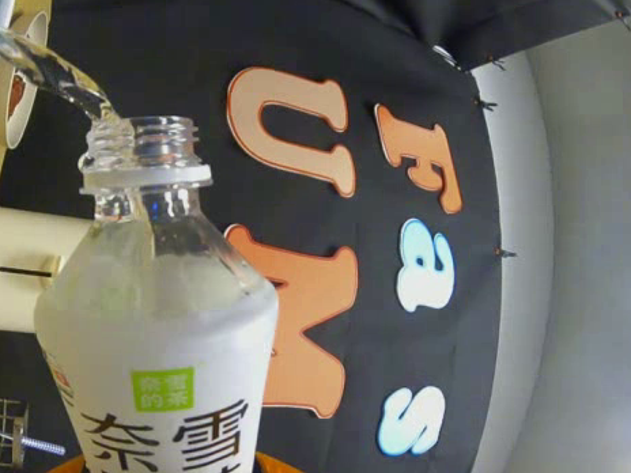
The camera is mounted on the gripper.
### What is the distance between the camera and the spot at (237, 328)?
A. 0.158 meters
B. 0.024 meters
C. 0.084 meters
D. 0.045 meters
C

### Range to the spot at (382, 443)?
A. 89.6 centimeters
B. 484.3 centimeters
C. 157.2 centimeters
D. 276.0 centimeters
A

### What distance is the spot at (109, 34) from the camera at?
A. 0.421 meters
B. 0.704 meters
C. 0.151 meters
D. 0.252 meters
B

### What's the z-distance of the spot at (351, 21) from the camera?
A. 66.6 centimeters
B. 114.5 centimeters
B

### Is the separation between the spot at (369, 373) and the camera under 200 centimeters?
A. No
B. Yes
B

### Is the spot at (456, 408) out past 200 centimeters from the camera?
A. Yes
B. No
B

